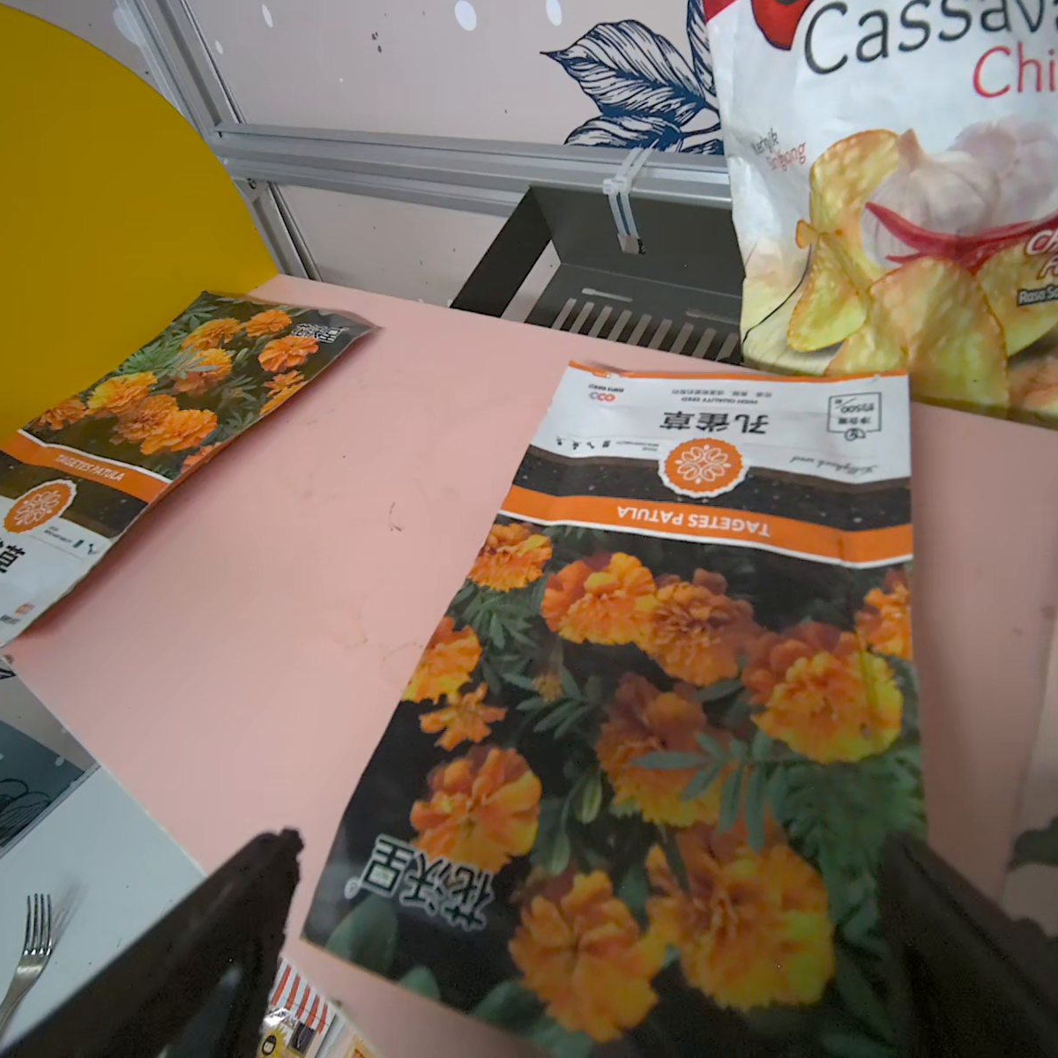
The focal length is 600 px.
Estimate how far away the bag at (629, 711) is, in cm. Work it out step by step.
True span ≈ 11.2 cm
Edge pixels: (398, 707), (916, 717)
Apparent span = √((916 − 398)² + (717 − 707)²) = 518 px
Depth = focal length × true span ÷ apparent span = 600 × 11.2 ÷ 518 = 13.0 cm
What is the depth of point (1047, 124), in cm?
18.1
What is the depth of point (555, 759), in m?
0.125
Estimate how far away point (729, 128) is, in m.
0.245
